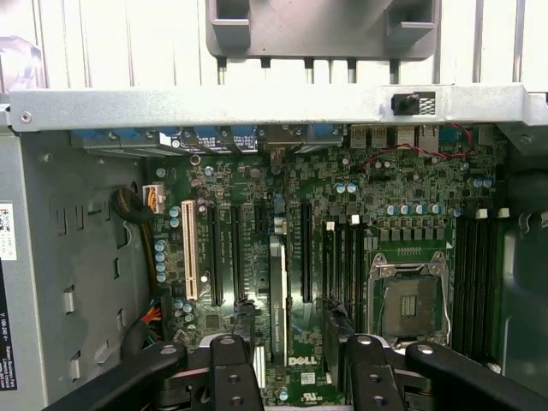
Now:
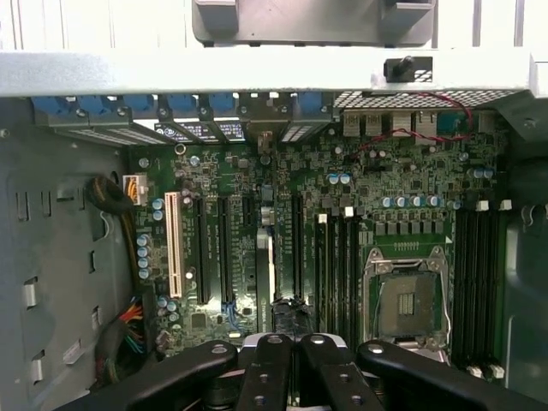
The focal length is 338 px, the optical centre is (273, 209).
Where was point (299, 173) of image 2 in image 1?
[308, 182]
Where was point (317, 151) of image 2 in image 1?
[325, 161]
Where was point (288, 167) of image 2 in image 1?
[297, 176]
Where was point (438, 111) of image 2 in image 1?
[440, 125]
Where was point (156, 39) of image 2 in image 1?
[171, 54]
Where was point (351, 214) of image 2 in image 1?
[357, 222]
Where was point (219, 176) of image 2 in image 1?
[232, 185]
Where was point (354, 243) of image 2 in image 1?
[360, 249]
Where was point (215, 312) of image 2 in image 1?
[228, 314]
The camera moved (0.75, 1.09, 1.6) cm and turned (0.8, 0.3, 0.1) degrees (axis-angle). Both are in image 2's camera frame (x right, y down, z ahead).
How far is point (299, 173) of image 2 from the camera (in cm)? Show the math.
Same point in image 1: (308, 182)
Lens distortion: small
Corrected for the turn = (308, 182) rotated by (-0.8, -0.3, -0.1) degrees = (306, 187)
Parallax in y = 187 - 173 = 14 px
Pixels from centre = 187 - 209 = -22 px
Depth = (focal length * move down - pixels from centre * move ahead) / parallax = (338 * 1.09 - (-22) * 1.6) / 14 = (368.42 - (-35.2)) / 14 = 403.62 / 14 = 28.8 cm
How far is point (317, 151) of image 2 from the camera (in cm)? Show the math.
Same point in image 1: (325, 161)
Lens distortion: small
Corrected for the turn = (325, 161) rotated by (-0.8, -0.3, -0.1) degrees = (323, 166)
Parallax in y = 166 - 151 = 15 px
Pixels from centre = 166 - 209 = -43 px
Depth = (focal length * move down - pixels from centre * move ahead) / parallax = (338 * 1.09 - (-43) * 1.6) / 15 = (368.42 - (-68.8)) / 15 = 437.22 / 15 = 29.1 cm
